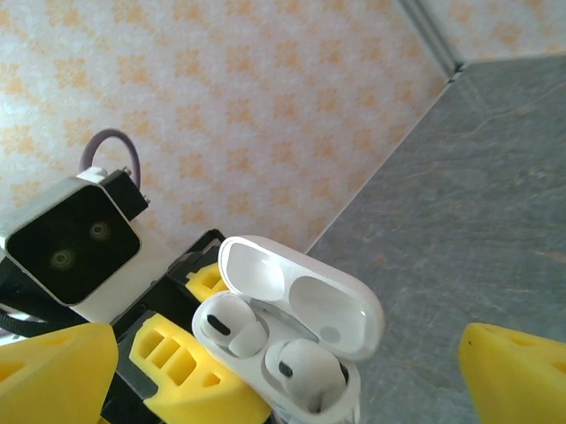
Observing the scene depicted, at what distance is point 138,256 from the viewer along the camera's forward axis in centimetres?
17.0

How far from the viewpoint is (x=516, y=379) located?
0.072 m

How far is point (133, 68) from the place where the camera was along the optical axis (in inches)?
23.26

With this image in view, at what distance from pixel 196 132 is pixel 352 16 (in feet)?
1.270

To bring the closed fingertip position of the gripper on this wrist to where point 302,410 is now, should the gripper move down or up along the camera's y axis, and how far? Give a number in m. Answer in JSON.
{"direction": "down", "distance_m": 0.017}

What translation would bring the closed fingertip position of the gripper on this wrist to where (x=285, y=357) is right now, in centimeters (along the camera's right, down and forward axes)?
(-0.1, 0.5, -0.1)

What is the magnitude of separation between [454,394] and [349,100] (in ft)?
1.874

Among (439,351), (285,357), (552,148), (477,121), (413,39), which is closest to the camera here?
(285,357)

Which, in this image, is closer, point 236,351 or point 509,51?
point 236,351

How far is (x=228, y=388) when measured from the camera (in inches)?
4.13

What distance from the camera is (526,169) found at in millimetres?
468

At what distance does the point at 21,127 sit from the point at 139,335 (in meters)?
0.599

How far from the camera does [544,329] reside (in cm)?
34.4

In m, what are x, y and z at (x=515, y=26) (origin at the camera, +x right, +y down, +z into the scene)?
(0.398, -0.317, 0.596)

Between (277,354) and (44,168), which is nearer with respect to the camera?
(277,354)

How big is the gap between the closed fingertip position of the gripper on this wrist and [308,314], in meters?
0.012

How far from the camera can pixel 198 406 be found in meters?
0.106

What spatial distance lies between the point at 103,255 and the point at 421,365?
39.3 cm

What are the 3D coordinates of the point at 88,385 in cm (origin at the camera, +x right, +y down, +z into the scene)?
(-4.7, 4.2, 8.2)

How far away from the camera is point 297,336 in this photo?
105 millimetres

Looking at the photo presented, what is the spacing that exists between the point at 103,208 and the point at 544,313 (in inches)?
16.33

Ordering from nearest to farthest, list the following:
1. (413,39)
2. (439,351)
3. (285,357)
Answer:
(285,357), (439,351), (413,39)

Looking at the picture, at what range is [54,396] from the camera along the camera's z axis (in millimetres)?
71

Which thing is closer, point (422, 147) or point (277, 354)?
point (277, 354)

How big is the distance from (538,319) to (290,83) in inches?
21.80

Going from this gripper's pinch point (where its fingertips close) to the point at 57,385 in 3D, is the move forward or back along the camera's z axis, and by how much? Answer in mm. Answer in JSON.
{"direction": "back", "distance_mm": 22}

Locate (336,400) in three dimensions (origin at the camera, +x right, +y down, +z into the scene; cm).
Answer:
(1.3, 5.0, 8.9)
